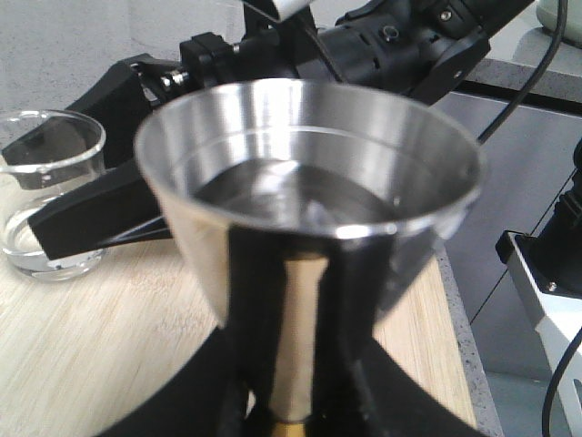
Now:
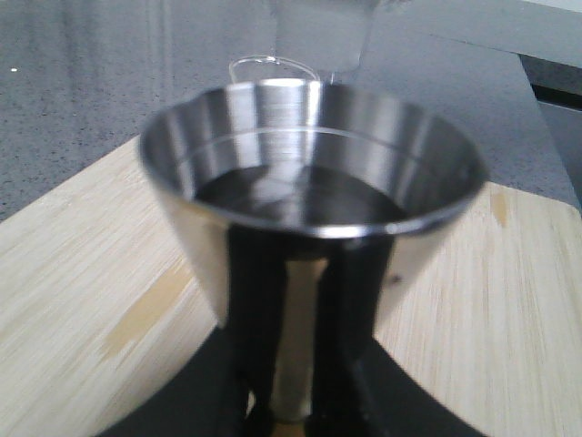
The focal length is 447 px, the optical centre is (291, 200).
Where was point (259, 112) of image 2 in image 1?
moved
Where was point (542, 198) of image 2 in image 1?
hidden
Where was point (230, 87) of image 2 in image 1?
moved
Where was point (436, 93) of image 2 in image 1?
hidden
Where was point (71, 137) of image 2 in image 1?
out of view
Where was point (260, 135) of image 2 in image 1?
moved
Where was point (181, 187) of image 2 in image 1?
moved
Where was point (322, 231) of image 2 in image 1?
moved
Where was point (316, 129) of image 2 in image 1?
moved
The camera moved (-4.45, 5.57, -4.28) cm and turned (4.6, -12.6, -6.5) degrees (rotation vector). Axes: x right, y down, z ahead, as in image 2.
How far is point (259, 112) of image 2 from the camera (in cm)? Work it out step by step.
Same point in image 1: it moved, so can't triangulate
Estimated depth ≈ 11.2 cm
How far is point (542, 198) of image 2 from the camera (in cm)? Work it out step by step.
Same point in image 1: hidden, so can't triangulate
Estimated depth ≈ 29.3 cm
